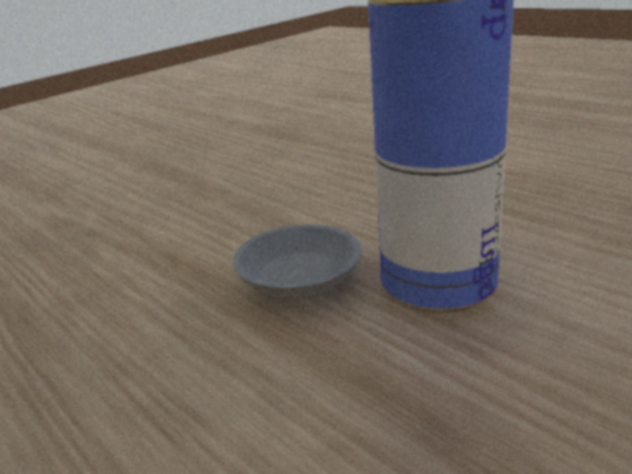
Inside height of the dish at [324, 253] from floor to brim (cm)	1.1 centimeters
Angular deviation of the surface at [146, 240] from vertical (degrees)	90°
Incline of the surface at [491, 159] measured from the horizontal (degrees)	90°
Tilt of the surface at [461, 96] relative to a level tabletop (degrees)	90°
